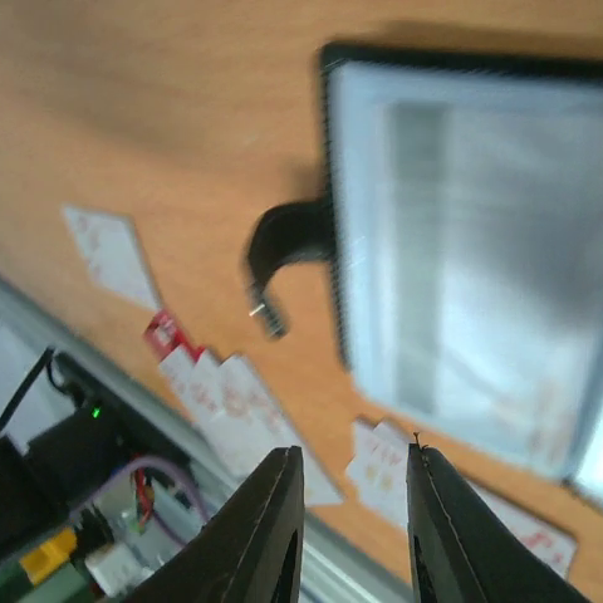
Operator: Am I, at my fingertips, closer than 17 centimetres to the card at pixel (106, 238)? Format: JSON
Robot: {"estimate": false}
